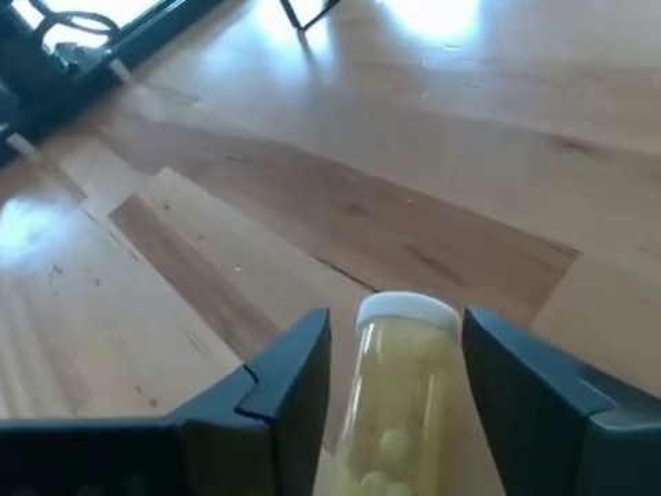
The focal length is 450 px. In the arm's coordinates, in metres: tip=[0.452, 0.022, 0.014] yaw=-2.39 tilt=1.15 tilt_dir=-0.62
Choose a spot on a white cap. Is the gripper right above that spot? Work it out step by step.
White cap: pixel (394, 303)
Going straight down, the gripper lands at: (408, 330)
Offset right in the image ≈ -0.002 m
Offset up in the image ≈ 0.008 m
Image right, in the arm's axes = (cos(yaw), sin(yaw)) = (cos(-2.39), sin(-2.39)) = (-0.731, -0.683)
Image up, in the arm's axes = (-sin(yaw), cos(yaw)) = (0.683, -0.731)
Move = offset right · image right + offset up · image up = -0.002 · (-0.731, -0.683) + 0.008 · (0.683, -0.731) = (0.007, -0.004) m
Target = tip + move = (0.452, 0.022) + (0.007, -0.004) = (0.459, 0.018) m
Distance to move = √(0.007² + (-0.004)²) = 0.008 m
Lined up (within 0.02 m)? 0.008 < 0.02, so yes
